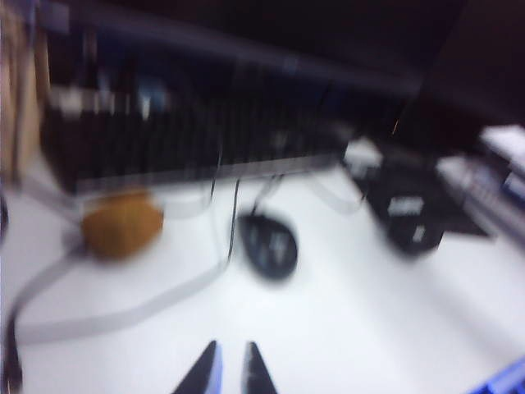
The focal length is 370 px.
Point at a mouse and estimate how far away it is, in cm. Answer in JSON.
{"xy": [268, 241], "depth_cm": 38.0}
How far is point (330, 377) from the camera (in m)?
0.315
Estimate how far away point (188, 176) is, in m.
0.452
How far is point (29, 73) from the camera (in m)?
0.342
